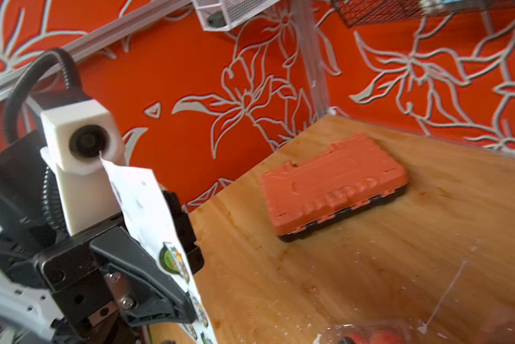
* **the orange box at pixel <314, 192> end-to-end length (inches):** 10.4
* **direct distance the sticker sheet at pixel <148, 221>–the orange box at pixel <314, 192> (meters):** 0.425
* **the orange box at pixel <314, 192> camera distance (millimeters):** 533
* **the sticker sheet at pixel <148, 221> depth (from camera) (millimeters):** 147
